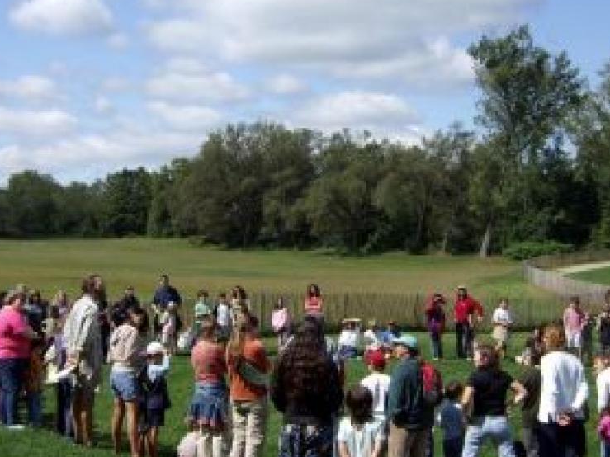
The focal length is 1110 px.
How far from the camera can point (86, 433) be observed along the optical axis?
44.3ft

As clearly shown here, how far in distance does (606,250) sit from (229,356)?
69.9 m

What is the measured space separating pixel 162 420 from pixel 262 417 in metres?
1.89

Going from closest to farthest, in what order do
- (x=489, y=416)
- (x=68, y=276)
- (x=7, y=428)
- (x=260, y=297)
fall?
1. (x=489, y=416)
2. (x=7, y=428)
3. (x=260, y=297)
4. (x=68, y=276)

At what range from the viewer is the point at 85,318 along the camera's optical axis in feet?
42.7

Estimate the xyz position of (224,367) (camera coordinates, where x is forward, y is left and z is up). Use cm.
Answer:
(1268, 92, -158)

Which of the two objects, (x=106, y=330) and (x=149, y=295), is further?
(x=149, y=295)

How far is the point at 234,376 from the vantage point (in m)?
12.1

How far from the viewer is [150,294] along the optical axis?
5369 cm

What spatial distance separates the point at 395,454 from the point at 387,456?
1265 mm

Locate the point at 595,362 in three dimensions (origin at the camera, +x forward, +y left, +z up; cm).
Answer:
(1572, -415, -192)

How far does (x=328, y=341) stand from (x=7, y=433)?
4.91 meters

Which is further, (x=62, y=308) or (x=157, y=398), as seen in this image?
(x=62, y=308)

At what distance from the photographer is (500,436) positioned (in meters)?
11.5

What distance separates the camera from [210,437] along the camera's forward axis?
42.0 ft

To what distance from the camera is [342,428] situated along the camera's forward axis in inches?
367

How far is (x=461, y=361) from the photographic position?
84.4 ft

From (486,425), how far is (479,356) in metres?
0.73

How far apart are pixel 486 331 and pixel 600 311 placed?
3531 mm

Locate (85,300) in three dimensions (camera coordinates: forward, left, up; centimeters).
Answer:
(1309, 256, -84)

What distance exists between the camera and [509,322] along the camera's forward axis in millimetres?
27096

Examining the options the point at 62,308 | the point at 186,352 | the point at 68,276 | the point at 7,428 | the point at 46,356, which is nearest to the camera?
the point at 7,428
